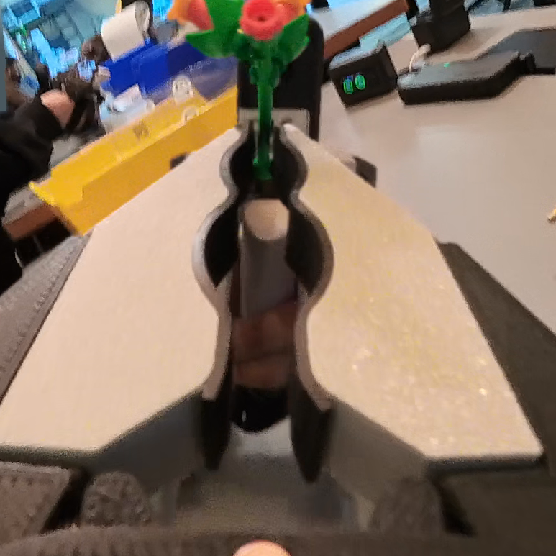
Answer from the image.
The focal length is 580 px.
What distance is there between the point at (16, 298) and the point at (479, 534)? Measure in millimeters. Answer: ~65mm.
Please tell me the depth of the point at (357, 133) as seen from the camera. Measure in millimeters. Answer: ~649mm.
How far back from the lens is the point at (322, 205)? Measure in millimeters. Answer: ~103mm.
